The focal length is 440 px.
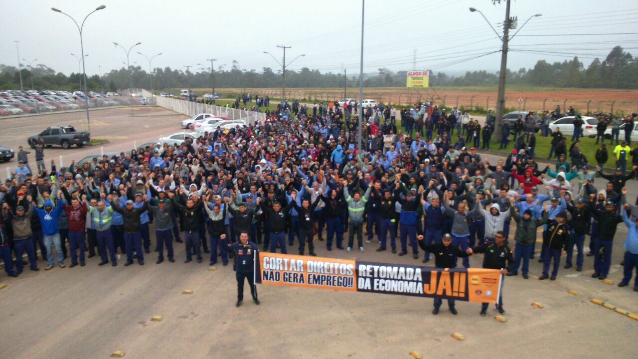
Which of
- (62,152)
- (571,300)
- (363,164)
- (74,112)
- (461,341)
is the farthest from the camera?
(74,112)

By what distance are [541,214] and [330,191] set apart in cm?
478

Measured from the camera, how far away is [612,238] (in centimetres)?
894

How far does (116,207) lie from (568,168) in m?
12.2

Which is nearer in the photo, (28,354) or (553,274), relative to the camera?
(28,354)

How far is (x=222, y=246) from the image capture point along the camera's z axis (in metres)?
10.2

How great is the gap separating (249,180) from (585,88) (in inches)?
3184

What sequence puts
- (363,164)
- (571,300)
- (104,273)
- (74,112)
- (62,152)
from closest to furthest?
(571,300), (104,273), (363,164), (62,152), (74,112)

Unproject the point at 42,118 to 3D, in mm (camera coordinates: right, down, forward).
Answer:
(-33422, -7323, 53375)

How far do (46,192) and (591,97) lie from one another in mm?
65305

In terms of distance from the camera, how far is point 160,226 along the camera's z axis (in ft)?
34.0

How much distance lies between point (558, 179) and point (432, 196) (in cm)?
324

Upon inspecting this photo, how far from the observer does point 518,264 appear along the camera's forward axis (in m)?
9.34

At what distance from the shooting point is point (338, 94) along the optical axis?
79.5 metres

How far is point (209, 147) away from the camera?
1911 cm

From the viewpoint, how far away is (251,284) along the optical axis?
8211mm

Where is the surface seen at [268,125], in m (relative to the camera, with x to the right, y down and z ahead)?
(-2.89, -3.09, 25.22)

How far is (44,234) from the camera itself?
10.2 meters

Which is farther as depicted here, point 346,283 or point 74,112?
point 74,112

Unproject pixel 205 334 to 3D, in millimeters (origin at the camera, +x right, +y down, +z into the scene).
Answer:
(-1868, 2549, 7270)

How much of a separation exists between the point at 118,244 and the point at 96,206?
1.37 meters

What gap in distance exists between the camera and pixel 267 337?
23.4 feet

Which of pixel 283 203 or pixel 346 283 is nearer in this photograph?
pixel 346 283
